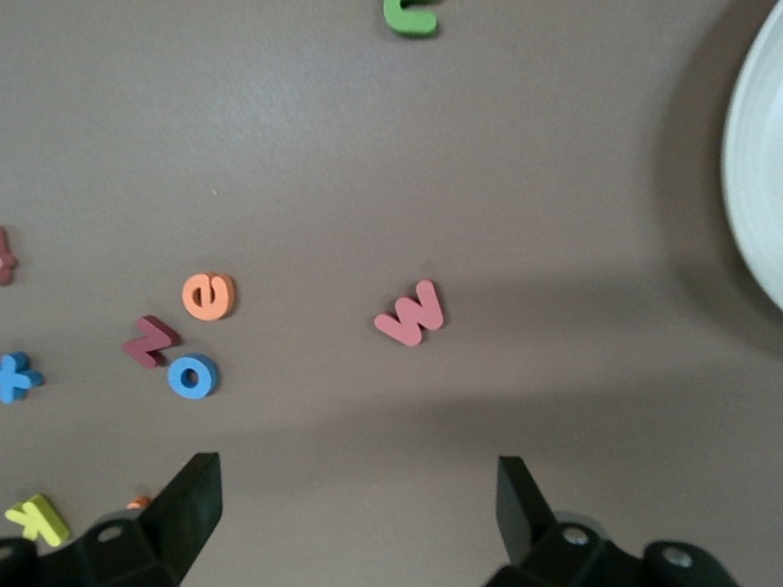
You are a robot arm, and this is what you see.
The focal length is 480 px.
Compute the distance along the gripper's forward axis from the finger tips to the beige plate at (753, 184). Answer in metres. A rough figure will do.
About 0.05 metres, forward only.
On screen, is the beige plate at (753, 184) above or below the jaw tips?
In the picture, the beige plate at (753, 184) is above the jaw tips.
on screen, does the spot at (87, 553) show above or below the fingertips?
In the photo, the spot at (87, 553) is below the fingertips.
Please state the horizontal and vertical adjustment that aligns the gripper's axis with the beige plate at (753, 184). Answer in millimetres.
Go 170 millimetres to the right and 103 millimetres up.
